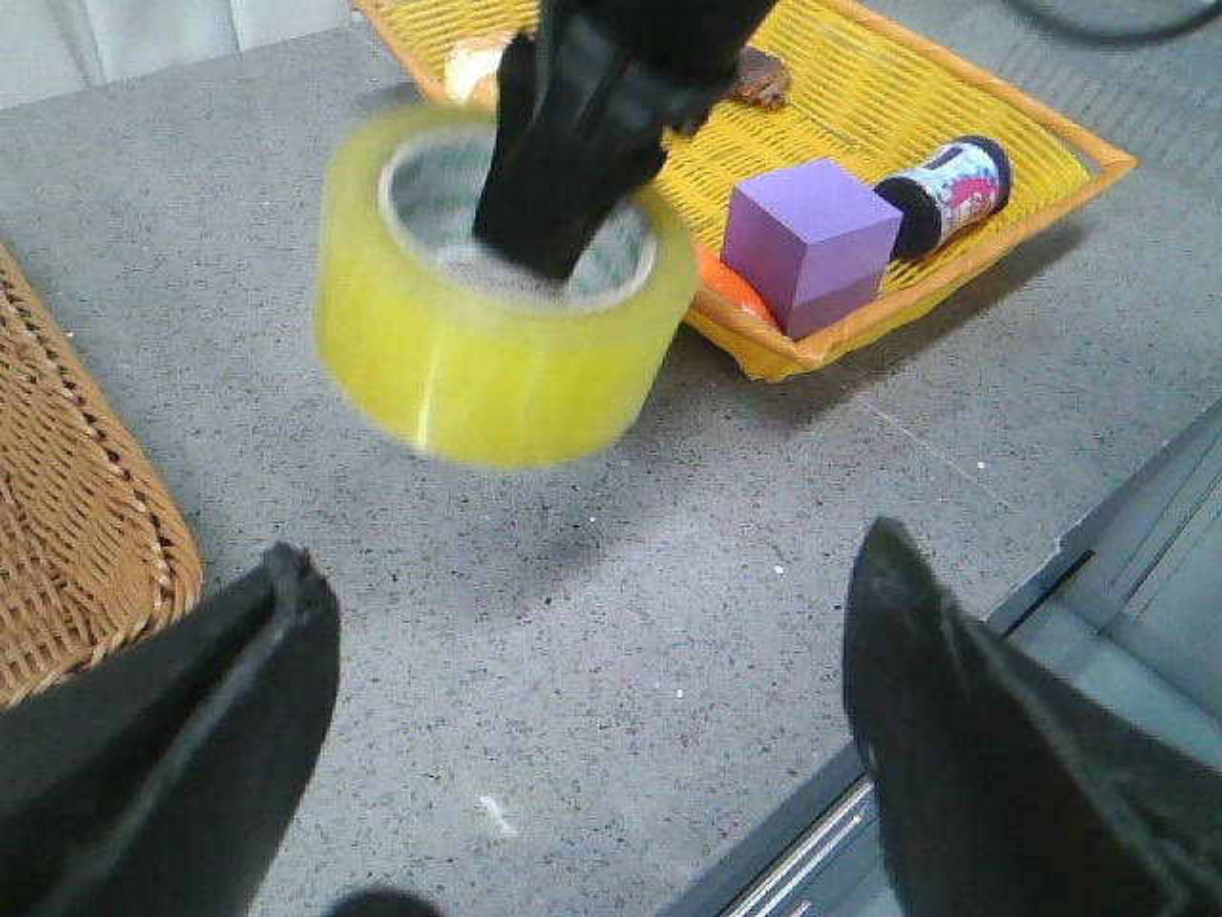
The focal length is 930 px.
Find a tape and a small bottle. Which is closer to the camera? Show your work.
Tape: at (485, 363), depth ≈ 24.4 cm
Small bottle: at (961, 186), depth ≈ 51.0 cm
Compare the depths: 24.4 < 51.0
Closer: tape
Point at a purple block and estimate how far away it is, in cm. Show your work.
Pixel: (812, 230)
Opposite edges: (728, 263), (879, 198)
Size in pixels = √((879 - 728)² + (263 - 198)²) = 164 px
Physical size ≈ 7.8 cm
Depth = focal length × physical size / size in pixels = 930 × 7.8 / 164 = 44.2 cm
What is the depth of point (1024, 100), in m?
0.554
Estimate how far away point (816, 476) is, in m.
0.423
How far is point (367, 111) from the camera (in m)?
0.637
